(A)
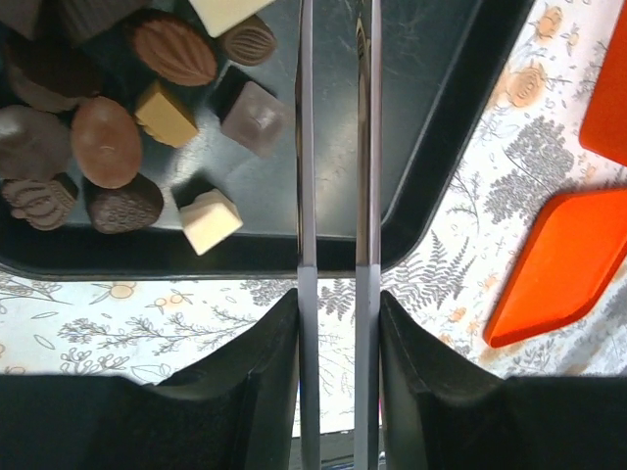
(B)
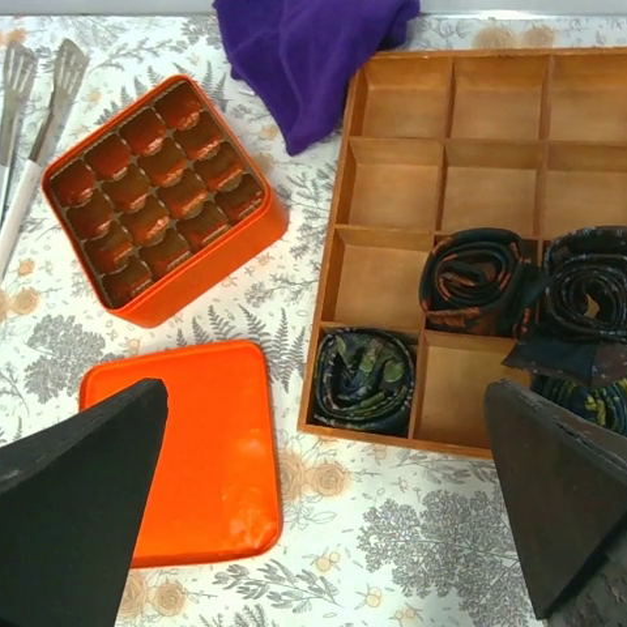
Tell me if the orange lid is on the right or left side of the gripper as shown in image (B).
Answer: left
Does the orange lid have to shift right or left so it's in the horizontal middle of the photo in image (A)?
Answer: left
